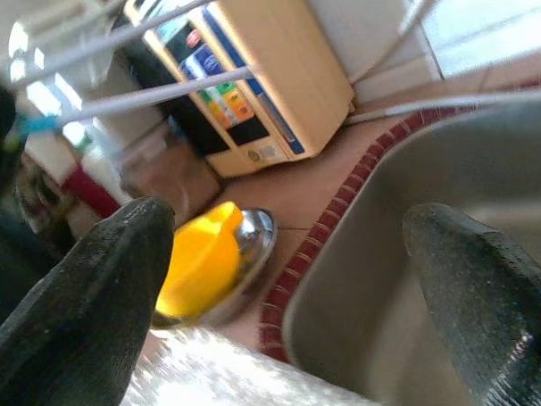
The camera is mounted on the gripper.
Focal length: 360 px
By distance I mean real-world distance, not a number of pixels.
* **Euclidean pixel (248, 72)–pixel (292, 267):** 216mm.
* **3D distance between pixel (187, 153) and pixel (393, 120):** 301mm.
* **range to the steel dish:** 340mm.
